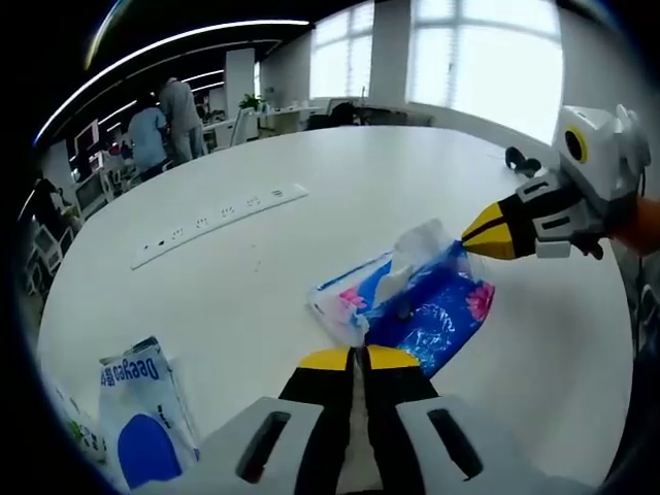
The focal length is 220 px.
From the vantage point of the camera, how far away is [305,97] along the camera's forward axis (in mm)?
3451

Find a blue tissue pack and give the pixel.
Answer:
[428,309]

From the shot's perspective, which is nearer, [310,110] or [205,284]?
[205,284]

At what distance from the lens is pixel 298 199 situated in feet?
1.006

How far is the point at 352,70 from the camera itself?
2.415 meters

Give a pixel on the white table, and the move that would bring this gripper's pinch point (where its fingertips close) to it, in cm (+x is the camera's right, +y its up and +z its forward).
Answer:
(259,278), offset (-8.1, 2.8, 6.4)

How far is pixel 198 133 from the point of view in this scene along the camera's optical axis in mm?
1713

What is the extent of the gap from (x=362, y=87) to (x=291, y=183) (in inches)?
121.88

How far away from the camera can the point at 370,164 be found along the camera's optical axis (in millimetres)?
439

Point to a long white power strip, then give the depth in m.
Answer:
(217, 218), 0.269 m

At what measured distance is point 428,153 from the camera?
571mm

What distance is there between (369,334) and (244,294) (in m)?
0.116

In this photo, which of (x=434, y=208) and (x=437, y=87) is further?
(x=437, y=87)

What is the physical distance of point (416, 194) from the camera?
1.094 feet

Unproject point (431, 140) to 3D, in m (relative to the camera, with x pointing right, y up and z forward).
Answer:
(0.329, 0.462, 0.760)

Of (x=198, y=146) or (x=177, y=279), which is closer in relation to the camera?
(x=177, y=279)

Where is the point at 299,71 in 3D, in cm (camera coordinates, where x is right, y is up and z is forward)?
(-104.7, 374.3, 321.6)

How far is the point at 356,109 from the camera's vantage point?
201.8cm

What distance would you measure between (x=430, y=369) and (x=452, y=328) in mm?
37

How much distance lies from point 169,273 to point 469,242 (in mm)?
311
